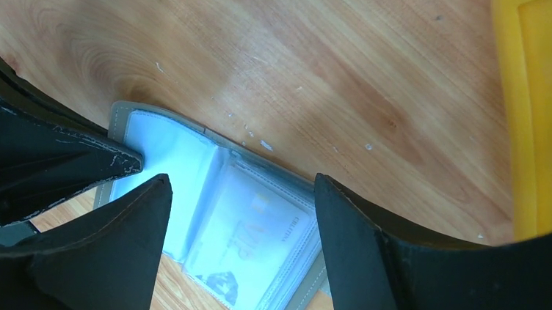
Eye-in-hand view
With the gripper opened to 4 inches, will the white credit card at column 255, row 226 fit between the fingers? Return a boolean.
True
